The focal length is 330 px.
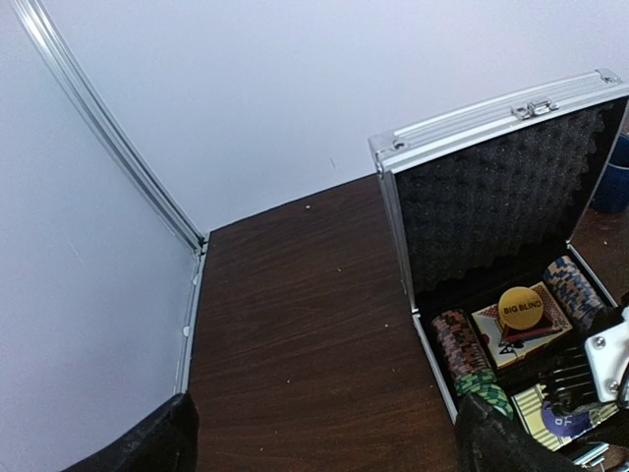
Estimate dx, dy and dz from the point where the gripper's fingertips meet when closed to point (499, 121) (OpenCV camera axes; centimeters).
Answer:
(9.9, -12.3, 6.7)

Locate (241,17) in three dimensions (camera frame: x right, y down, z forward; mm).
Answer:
(-114, -317, 375)

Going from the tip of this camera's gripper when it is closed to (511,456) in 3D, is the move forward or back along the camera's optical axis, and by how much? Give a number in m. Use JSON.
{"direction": "back", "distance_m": 0.035}

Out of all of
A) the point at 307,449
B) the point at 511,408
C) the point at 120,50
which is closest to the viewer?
the point at 511,408

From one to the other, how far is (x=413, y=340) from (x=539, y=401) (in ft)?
0.50

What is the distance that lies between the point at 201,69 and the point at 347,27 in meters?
0.22

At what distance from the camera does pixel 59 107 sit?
13.82 inches

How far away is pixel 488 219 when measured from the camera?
255 mm

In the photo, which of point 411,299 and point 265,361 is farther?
point 265,361

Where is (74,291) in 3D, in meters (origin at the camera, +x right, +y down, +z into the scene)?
(-0.308, 0.056, 0.328)

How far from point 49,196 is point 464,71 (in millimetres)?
626

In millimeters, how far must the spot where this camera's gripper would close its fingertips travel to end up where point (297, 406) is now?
275

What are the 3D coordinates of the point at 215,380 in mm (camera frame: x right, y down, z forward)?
(-140, 175, 392)

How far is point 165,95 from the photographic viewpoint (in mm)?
441

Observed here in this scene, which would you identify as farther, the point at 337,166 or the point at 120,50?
the point at 337,166

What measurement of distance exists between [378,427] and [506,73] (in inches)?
21.91

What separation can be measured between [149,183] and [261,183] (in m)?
0.20

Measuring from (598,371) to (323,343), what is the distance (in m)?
0.30

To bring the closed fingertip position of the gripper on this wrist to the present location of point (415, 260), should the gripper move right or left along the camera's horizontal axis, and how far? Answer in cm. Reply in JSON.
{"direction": "right", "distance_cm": 7.7}

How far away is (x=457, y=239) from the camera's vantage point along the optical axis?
0.879 ft

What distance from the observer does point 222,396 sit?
1.224 ft

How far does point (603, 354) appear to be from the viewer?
0.407ft

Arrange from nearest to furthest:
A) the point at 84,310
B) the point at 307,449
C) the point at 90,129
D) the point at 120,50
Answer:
the point at 307,449 → the point at 84,310 → the point at 120,50 → the point at 90,129

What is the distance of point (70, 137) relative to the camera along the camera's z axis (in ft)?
1.21

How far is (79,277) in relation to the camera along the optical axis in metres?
0.34

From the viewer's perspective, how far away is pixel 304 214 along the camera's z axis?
0.56m

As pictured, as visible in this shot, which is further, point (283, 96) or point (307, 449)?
point (283, 96)
